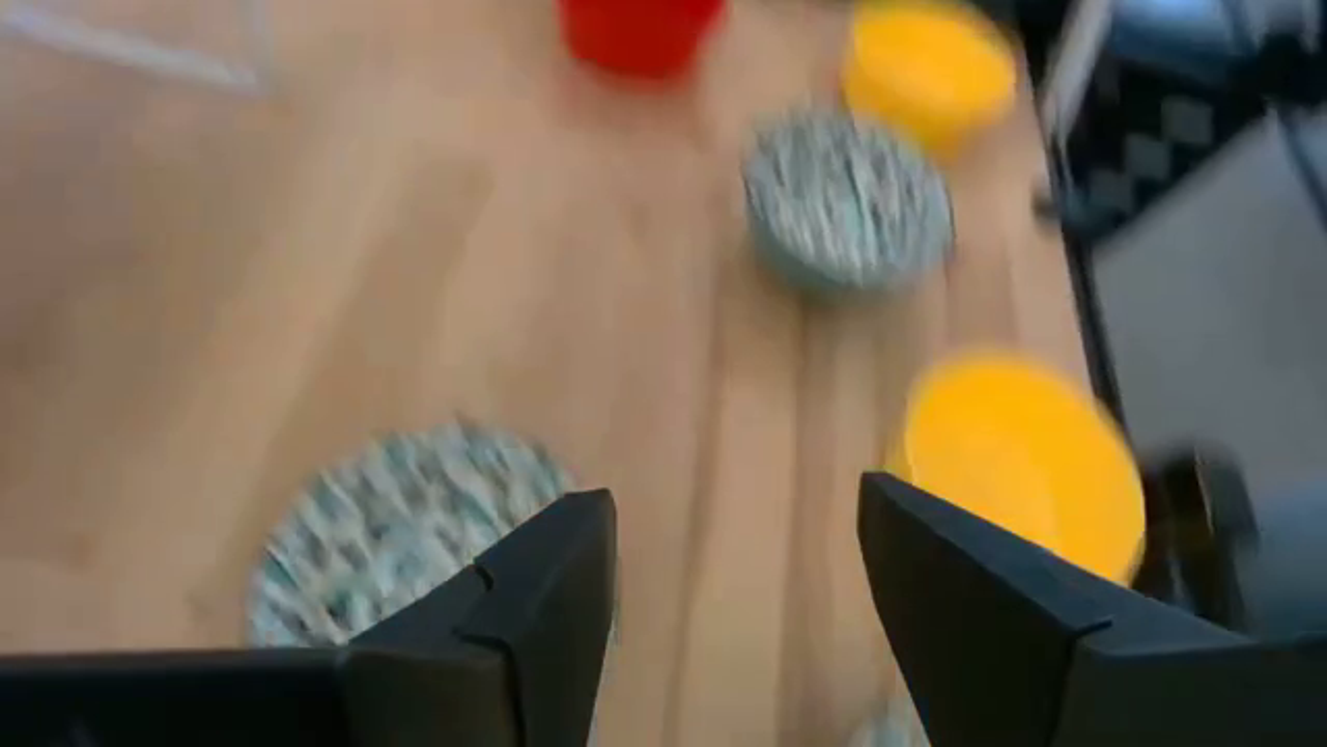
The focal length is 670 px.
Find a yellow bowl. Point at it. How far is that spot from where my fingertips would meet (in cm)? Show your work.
Where the fingertips would meet: pixel (731, 498), depth ≈ 11.0 cm
Yellow bowl: pixel (1010, 447), depth ≈ 34.9 cm
Ahead = object depth - fingertip depth = 34.9 - 11.0 = 23.9 cm
Right of the fingertips ≈ 16.8 cm
Down from the fingertips ≈ 1.5 cm
Total distance = sqrt(ahead^2 + right^2 + down^2) = sqrt(23.9^2 + 16.8^2 + 1.5^2) = 29.3 cm
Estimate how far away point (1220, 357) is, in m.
1.610
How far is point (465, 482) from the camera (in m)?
0.265
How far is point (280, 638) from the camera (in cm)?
21.3
